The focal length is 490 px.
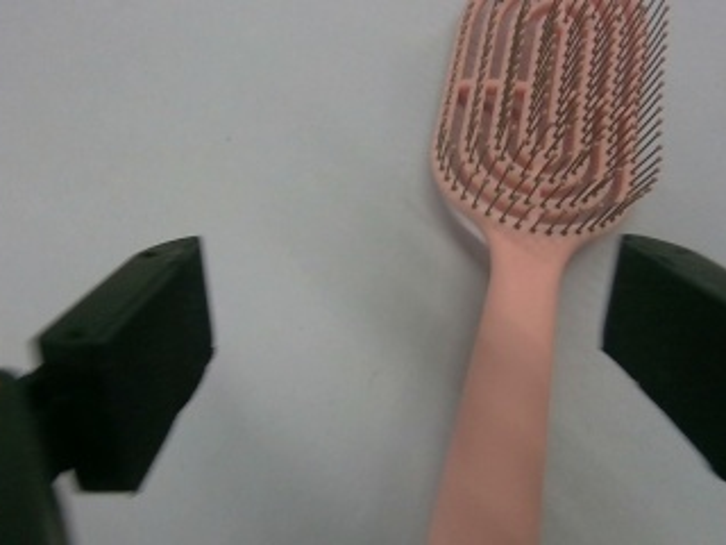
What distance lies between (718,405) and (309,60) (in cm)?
17.6

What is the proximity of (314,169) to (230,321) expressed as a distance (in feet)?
0.204

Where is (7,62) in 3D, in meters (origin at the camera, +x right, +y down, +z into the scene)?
(-0.143, -0.085, 0.200)

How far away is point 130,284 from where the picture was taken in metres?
0.080

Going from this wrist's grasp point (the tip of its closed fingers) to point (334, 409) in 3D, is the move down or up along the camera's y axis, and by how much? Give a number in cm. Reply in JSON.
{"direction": "down", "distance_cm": 3.7}

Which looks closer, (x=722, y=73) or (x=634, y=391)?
(x=634, y=391)

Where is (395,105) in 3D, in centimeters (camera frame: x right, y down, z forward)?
(1.3, -6.3, 18.7)

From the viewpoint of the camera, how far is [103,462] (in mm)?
70

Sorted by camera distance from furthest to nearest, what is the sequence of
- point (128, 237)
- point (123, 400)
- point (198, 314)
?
point (128, 237) > point (198, 314) > point (123, 400)

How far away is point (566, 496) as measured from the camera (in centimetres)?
14.7

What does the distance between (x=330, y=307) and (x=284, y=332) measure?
0.017 m

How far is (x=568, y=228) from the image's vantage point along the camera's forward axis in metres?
0.158

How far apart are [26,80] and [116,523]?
0.559ft

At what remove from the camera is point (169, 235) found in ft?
0.581

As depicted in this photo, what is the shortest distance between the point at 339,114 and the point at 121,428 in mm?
146

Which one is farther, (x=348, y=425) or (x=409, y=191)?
(x=409, y=191)

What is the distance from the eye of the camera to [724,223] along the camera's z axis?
0.552ft

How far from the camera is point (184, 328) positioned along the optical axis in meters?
0.088

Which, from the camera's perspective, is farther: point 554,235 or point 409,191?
point 409,191

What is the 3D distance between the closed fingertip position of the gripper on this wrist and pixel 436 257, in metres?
0.061

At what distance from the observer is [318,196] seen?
17.9 cm

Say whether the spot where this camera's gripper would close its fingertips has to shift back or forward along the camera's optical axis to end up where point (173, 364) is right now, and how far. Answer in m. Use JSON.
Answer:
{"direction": "back", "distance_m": 0.028}

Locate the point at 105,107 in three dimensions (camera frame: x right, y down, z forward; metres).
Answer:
(-0.100, -0.064, 0.193)

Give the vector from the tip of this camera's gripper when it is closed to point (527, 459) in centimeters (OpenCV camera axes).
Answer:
(3.4, 4.5, 2.1)

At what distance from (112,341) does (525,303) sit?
4.59 inches

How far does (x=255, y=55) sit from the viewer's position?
19.6 centimetres

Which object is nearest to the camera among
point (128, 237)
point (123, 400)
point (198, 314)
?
point (123, 400)
